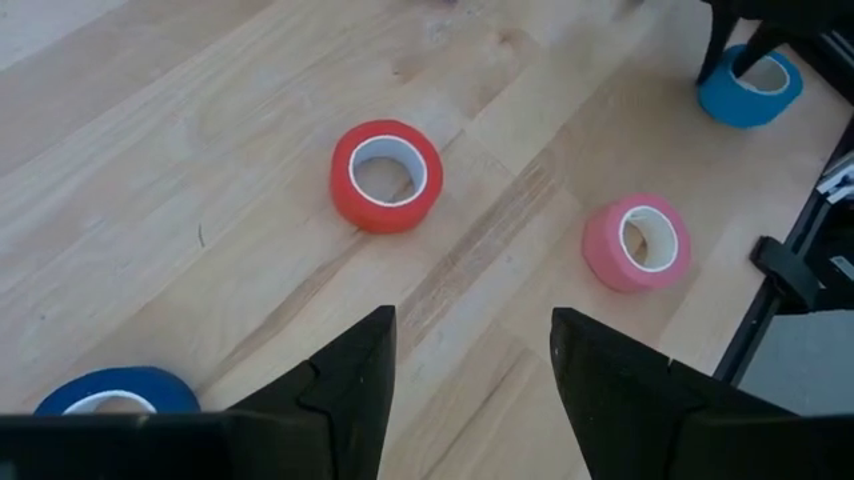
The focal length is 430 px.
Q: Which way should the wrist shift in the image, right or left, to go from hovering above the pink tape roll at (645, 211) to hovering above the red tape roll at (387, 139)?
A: left
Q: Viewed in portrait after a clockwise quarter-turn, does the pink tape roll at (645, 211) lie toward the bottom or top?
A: bottom
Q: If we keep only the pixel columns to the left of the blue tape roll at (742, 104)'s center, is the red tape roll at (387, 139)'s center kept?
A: yes
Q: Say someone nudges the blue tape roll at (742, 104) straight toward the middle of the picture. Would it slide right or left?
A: left
